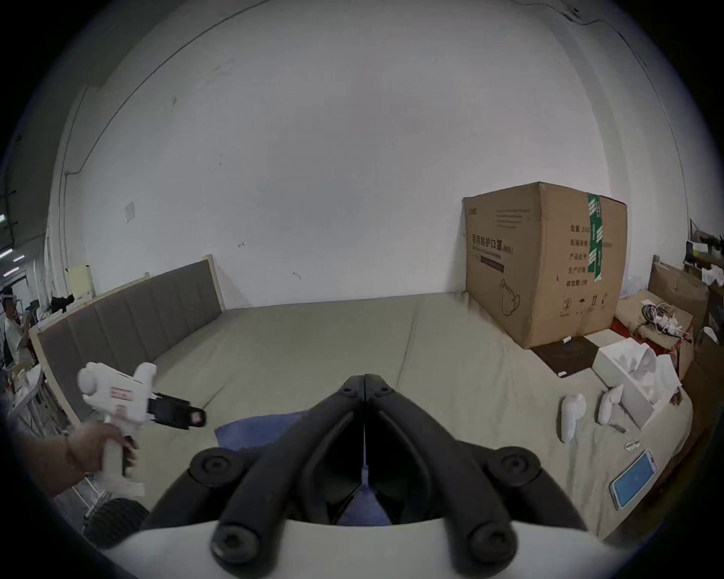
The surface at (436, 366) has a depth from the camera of fifty-four centimetres.
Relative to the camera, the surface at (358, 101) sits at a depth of eighty-four centimetres.
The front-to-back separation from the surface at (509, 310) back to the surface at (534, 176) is twenty-three centimetres.
